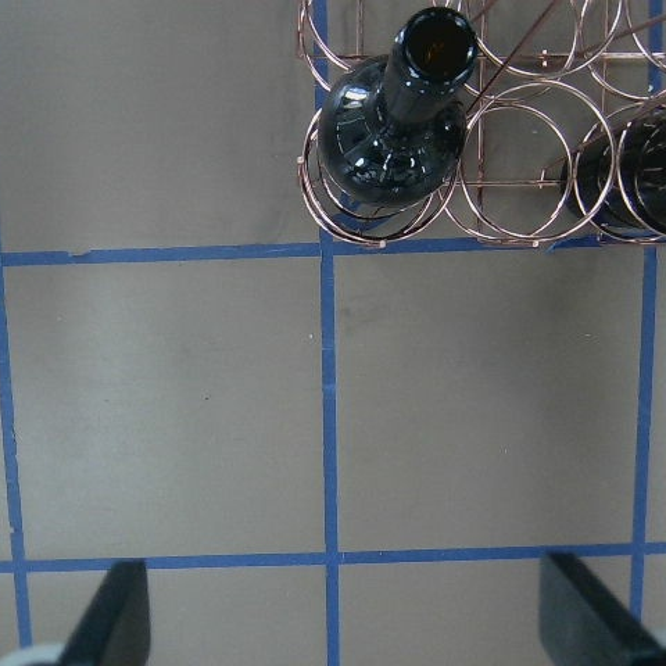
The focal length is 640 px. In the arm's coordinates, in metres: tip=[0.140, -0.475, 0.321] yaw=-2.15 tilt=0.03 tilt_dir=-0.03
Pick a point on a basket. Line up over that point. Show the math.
Basket: at (511, 176)
Spot straight below the gripper: (315, 381)
Offset right in the picture ≈ 0.143 m
Offset up in the picture ≈ 0.149 m
Picture right, in the arm's axes = (cos(yaw), sin(yaw)) = (cos(-2.15), sin(-2.15)) = (-0.547, -0.837)
Picture up, in the arm's axes = (-sin(yaw), cos(yaw)) = (0.837, -0.547)
Move = offset right × picture right + offset up × picture up = 0.143 × (-0.547, -0.837) + 0.149 × (0.837, -0.547) = (0.046, -0.201) m
New position = tip + move = (0.140, -0.475) + (0.046, -0.201) = (0.186, -0.676) m
Distance to move = √(0.046² + (-0.201)²) = 0.206 m
Lined up to begin with (within 0.02 m)? 0.206 ≥ 0.02, so no
